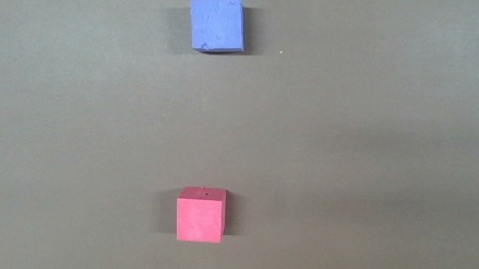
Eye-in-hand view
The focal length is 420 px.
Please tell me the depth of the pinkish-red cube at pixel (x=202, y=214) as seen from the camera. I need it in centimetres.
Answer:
56.5 cm
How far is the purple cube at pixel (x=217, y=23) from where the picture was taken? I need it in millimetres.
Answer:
513 mm
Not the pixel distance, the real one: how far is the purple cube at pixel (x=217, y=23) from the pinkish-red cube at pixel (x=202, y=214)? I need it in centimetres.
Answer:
24.4 cm
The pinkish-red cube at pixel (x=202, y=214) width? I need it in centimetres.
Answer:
6.7 cm
